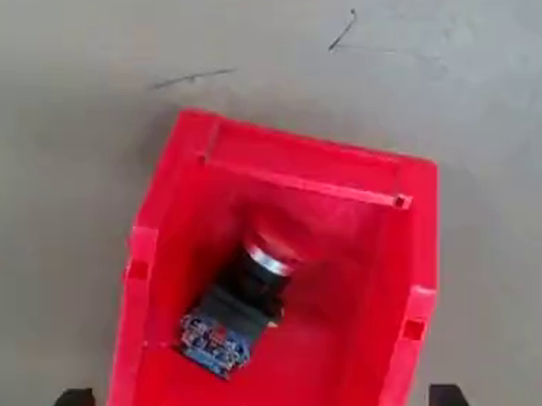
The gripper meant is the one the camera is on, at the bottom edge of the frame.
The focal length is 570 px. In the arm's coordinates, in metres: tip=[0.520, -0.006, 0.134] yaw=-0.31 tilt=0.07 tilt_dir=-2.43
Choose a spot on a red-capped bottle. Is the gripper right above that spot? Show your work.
Red-capped bottle: pixel (235, 297)
Going straight down, the gripper lands at: (289, 269)
Gap right in the picture ≈ -0.025 m
Gap up in the picture ≈ -0.011 m
Picture right, in the arm's axes = (cos(yaw), sin(yaw)) = (cos(-0.31), sin(-0.31)) = (0.952, -0.305)
Picture up, in the arm's axes = (-sin(yaw), cos(yaw)) = (0.305, 0.952)
Move = gap right × picture right + gap up × picture up = -0.025 × (0.952, -0.305) + (-0.011) × (0.305, 0.952) = (-0.027, -0.003) m
Goal = tip + move = (0.520, -0.006) + (-0.027, -0.003) = (0.493, -0.009) m
Distance to move = √((-0.027)² + (-0.003)²) = 0.027 m
Lined up (within 0.02 m)? 0.027 ≥ 0.02, so no
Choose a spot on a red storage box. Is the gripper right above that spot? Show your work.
Red storage box: pixel (269, 338)
Going straight down, the gripper lands at: (289, 269)
Gap right in the picture ≈ -0.012 m
Gap up in the picture ≈ -0.041 m
Picture right, in the arm's axes = (cos(yaw), sin(yaw)) = (cos(-0.31), sin(-0.31)) = (0.952, -0.305)
Picture up, in the arm's axes = (-sin(yaw), cos(yaw)) = (0.305, 0.952)
Move = gap right × picture right + gap up × picture up = -0.012 × (0.952, -0.305) + (-0.041) × (0.305, 0.952) = (-0.024, -0.035) m
Goal = tip + move = (0.520, -0.006) + (-0.024, -0.035) = (0.496, -0.041) m
Distance to move = √((-0.024)² + (-0.035)²) = 0.042 m
Lined up (within 0.02 m)? 0.042 ≥ 0.02, so no
